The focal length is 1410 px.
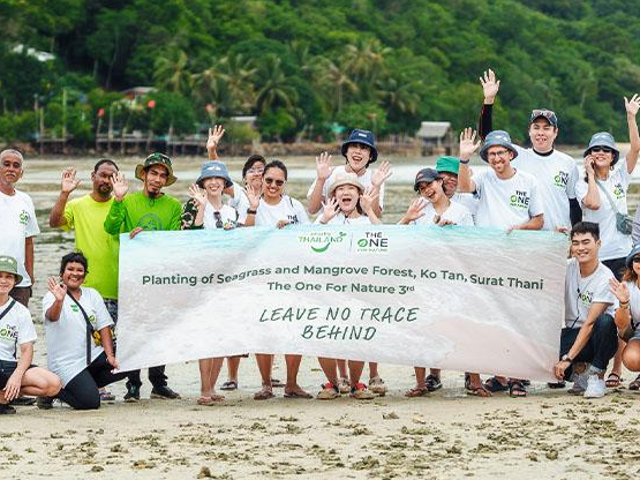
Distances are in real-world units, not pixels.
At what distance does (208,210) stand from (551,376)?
2.68m

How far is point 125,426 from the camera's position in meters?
8.92

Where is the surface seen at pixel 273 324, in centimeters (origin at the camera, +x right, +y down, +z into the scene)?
(-32, 59, 974)

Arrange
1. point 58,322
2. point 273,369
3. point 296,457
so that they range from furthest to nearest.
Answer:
point 273,369, point 58,322, point 296,457

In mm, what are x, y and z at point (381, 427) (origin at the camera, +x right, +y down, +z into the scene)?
(377, 1156, 8695)

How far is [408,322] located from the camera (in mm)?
9746

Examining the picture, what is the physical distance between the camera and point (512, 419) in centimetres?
887

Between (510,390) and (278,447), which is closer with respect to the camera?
(278,447)

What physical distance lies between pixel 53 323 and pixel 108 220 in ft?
2.69

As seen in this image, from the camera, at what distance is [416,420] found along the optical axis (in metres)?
8.91

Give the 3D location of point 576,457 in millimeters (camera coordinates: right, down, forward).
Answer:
(1398, 1187, 7695)

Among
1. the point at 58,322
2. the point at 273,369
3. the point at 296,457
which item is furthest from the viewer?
the point at 273,369

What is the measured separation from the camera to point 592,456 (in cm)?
770

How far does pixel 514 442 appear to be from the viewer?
8132 millimetres

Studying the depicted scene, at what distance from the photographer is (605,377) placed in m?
10.3

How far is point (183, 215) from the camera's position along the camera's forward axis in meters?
10.1

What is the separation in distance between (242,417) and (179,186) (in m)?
39.3

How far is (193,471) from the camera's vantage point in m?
7.53

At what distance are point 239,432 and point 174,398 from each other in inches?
62.3

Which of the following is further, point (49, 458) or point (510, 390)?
point (510, 390)

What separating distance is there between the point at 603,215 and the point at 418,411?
2.04m

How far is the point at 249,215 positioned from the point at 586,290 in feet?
7.91
